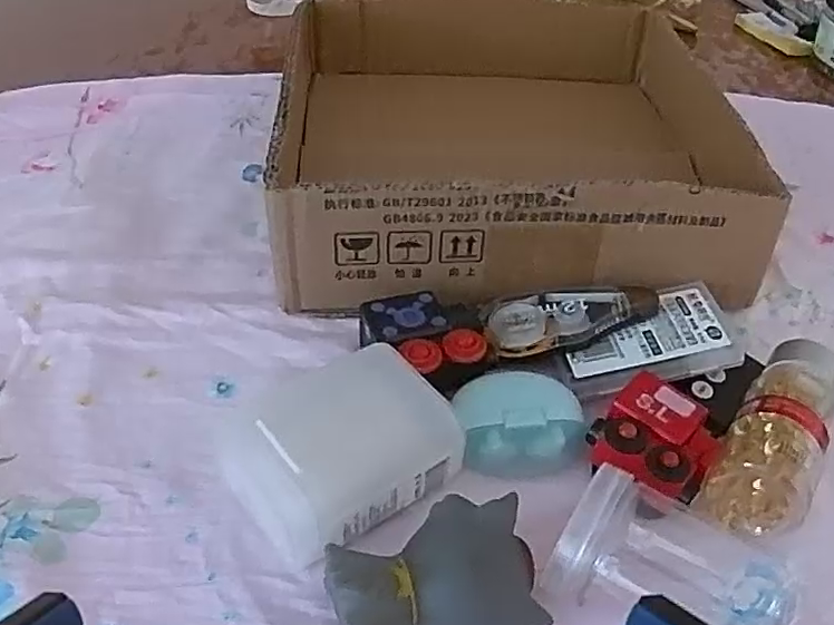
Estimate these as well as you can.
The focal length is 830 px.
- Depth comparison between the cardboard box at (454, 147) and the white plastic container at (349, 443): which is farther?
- The cardboard box.
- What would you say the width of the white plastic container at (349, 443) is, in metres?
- 0.088 metres.
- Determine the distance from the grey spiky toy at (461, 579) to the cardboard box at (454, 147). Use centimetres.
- 31.1 centimetres.
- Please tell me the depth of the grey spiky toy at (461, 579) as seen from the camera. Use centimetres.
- 27.3 centimetres.
